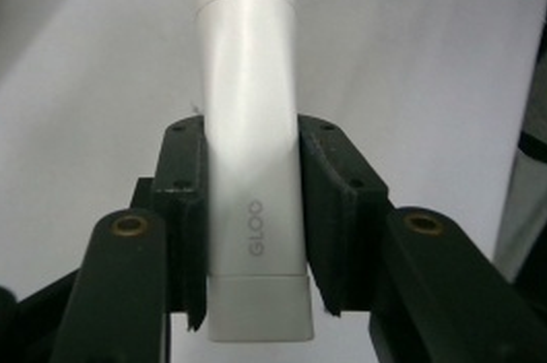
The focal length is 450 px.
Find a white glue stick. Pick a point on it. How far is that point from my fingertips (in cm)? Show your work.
Where the fingertips would meet: pixel (250, 151), depth: about 11.4 cm
White glue stick: pixel (248, 81), depth: about 8.4 cm
Forward = object depth - fingertip depth = 8.4 - 11.4 = -3.0 cm
Right of the fingertips: about -0.3 cm
Down from the fingertips: about -1.5 cm
Straight-line distance = sqrt(forward^2 + right^2 + down^2) = sqrt((-3.0)^2 + (-0.3)^2 + (-1.5)^2) = 3.4 cm
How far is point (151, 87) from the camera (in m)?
0.213
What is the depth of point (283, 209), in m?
0.079
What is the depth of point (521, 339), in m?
0.044
